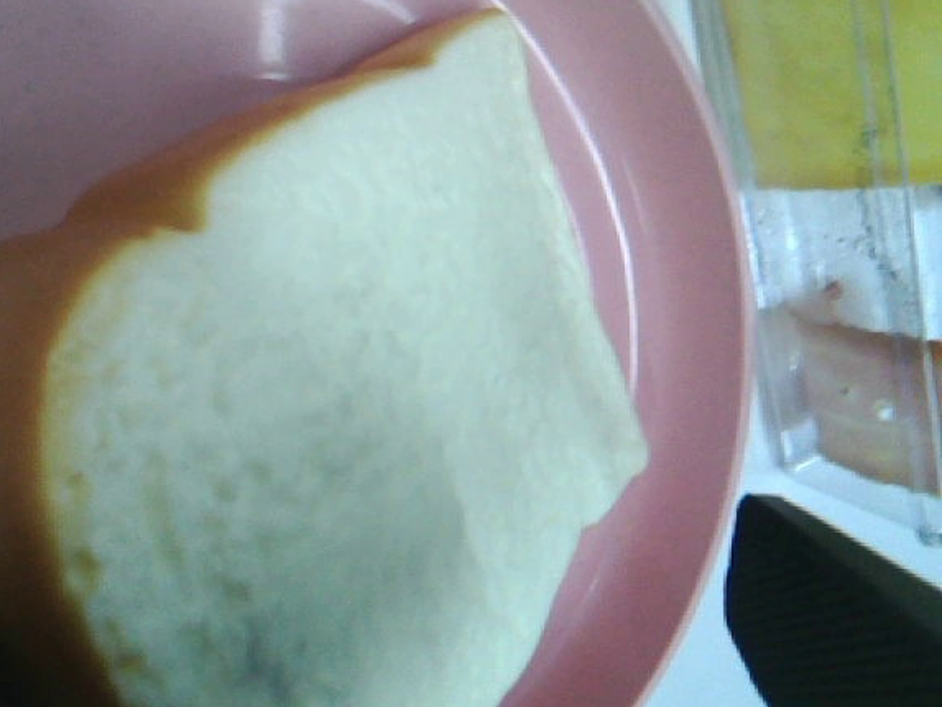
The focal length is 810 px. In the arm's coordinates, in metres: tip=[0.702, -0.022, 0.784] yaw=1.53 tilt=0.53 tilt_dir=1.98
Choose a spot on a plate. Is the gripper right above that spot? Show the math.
Plate: pixel (30, 91)
Spot straight below the gripper: (288, 464)
Gap right in the picture ≈ -0.045 m
Gap up in the picture ≈ 0.069 m
Picture right, in the arm's axes = (cos(yaw), sin(yaw)) = (cos(1.53), sin(1.53)) = (0.041, 0.999)
Picture up, in the arm's axes = (-sin(yaw), cos(yaw)) = (-0.999, 0.041)
Move = gap right × picture right + gap up × picture up = -0.045 × (0.041, 0.999) + 0.069 × (-0.999, 0.041) = (-0.071, -0.042) m
Goal = tip + move = (0.702, -0.022) + (-0.071, -0.042) = (0.631, -0.064) m
Distance to move = √((-0.071)² + (-0.042)²) = 0.082 m
Lined up (within 0.02 m)? 0.082 ≥ 0.02, so no
